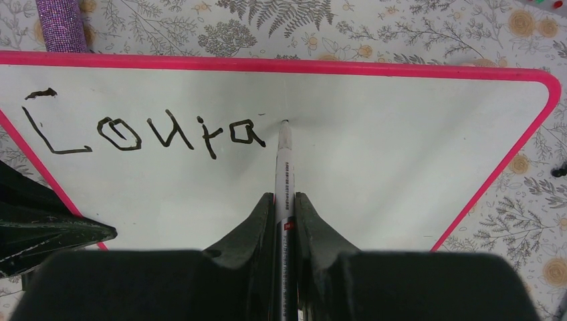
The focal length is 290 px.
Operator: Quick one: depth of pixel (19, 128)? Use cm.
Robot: 18.0
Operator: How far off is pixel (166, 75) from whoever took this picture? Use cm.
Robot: 15.8
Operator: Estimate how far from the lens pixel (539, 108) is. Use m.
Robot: 0.181
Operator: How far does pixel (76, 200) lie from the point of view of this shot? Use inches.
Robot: 9.1
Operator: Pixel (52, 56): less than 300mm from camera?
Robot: yep
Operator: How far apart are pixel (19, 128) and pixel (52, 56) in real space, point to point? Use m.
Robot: 0.064
